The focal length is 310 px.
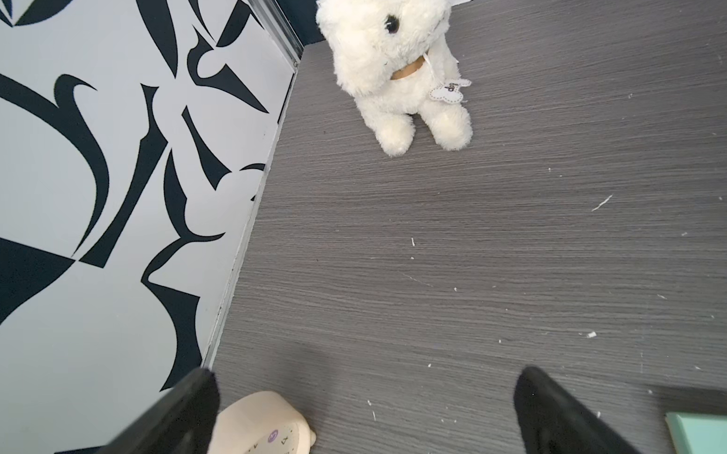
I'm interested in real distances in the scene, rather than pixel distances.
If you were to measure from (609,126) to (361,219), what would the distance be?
286 millimetres

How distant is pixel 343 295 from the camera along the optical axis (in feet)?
1.20

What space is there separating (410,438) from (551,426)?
0.802 ft

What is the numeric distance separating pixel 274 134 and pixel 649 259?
1.867 ft

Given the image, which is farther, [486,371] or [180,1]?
[180,1]

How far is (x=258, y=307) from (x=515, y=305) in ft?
0.97

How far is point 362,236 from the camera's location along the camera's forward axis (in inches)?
15.24

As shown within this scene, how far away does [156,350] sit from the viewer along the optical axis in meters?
0.41

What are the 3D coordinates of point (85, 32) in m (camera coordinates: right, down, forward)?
(-0.304, -0.199, 0.327)

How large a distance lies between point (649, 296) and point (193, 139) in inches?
21.56

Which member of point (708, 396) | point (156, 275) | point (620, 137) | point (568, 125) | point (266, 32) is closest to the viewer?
point (708, 396)

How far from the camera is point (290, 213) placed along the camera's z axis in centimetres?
44.5

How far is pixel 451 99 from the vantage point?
32.5cm

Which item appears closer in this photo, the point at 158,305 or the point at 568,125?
the point at 568,125

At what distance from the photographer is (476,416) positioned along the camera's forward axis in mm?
277

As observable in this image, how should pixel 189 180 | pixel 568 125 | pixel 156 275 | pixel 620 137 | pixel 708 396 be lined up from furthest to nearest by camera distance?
1. pixel 189 180
2. pixel 156 275
3. pixel 568 125
4. pixel 620 137
5. pixel 708 396

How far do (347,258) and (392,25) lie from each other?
236 millimetres

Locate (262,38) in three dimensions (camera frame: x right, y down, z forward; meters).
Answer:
(-0.193, -0.337, 0.576)

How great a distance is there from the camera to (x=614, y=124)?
32.8cm

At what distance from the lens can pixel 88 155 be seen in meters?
0.34

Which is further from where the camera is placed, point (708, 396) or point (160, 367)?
point (160, 367)

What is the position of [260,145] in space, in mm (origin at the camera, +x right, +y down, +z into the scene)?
(-191, -142, 569)

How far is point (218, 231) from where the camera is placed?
0.49 metres
